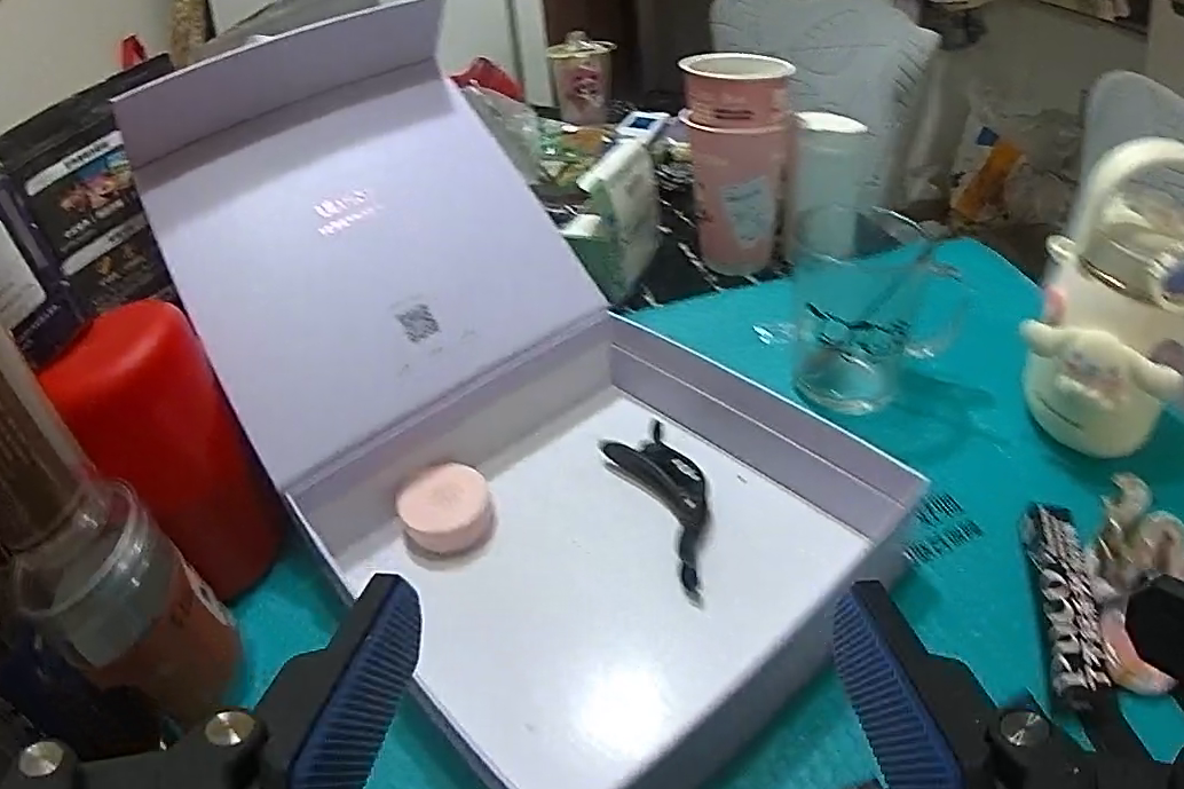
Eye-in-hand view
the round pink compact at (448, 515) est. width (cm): 5.0
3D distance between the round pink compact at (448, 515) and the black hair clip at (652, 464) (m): 0.111
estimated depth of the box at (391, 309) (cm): 37.1
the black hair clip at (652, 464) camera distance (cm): 37.6
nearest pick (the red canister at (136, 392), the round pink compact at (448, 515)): red canister
